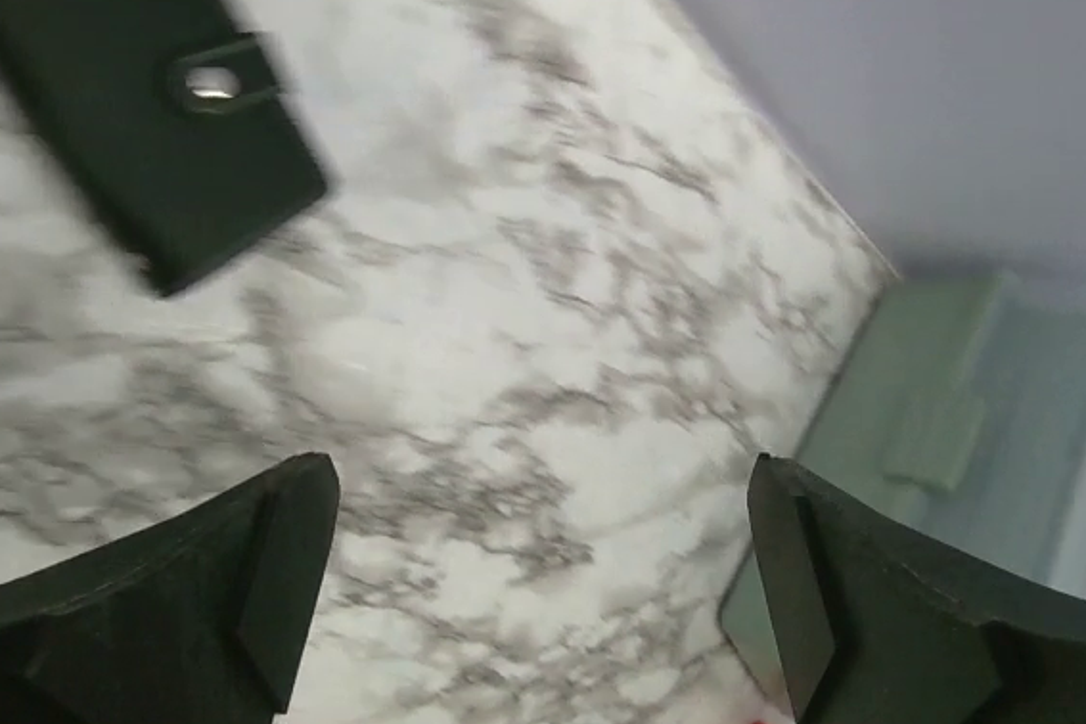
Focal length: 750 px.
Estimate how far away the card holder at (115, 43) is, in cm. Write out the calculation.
True size ≈ 7.1 cm
Edges: (47, 142), (230, 16)
Apparent size = √((230 − 47)² + (142 − 16)²) = 222 px
Depth = focal length × true size / apparent size = 750 × 7.1 / 222 = 24.0 cm
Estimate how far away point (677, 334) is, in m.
0.505
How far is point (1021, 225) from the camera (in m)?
0.614
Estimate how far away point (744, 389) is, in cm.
58.3
